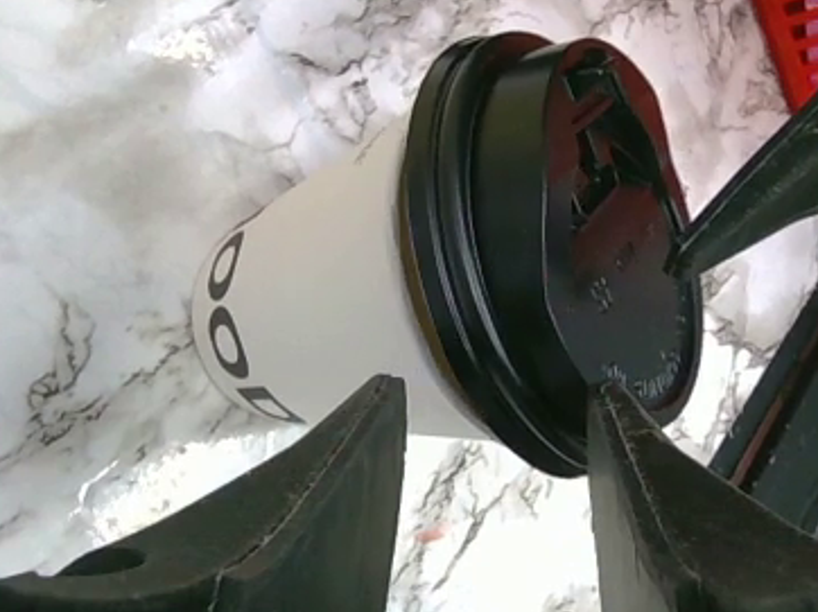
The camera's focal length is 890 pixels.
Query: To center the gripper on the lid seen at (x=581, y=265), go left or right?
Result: My answer: right.
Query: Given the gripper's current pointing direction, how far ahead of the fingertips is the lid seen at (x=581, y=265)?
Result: 2.7 centimetres from the fingertips.
